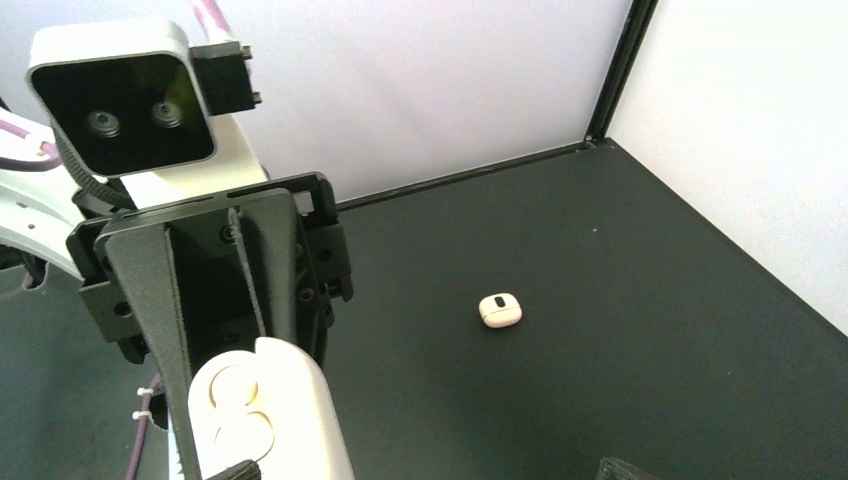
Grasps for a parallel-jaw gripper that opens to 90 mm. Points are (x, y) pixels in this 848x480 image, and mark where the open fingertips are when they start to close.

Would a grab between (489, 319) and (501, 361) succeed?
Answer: No

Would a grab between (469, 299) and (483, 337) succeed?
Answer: No

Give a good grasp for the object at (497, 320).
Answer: [[477, 301], [523, 323]]

